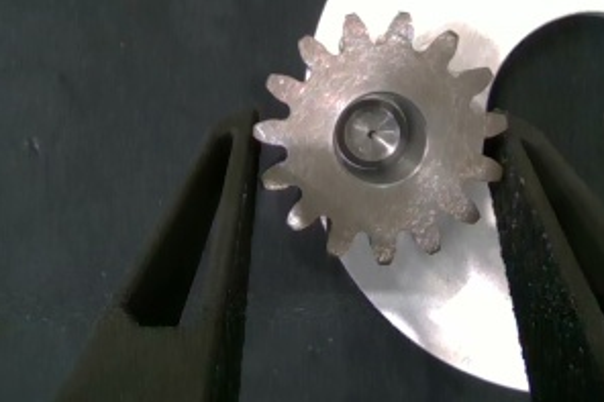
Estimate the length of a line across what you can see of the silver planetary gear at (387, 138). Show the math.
Real size ≈ 3.8 cm
Endpoints: (270, 143), (494, 134)
Apparent size = sqrt((494 - 270)^2 + (143 - 134)^2) = 224 px
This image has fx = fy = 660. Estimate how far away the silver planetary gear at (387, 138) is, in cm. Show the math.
Distance from the camera = focal length * real size / apparent size = 660 * 3.8 / 224 = 11.2 cm
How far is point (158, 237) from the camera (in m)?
0.09
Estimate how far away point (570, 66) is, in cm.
16.2
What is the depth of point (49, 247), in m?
0.17
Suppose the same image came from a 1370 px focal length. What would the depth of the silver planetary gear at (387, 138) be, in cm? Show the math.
Distance from the camera = focal length * real size / apparent size = 1370 * 3.8 / 224 = 23.2 cm
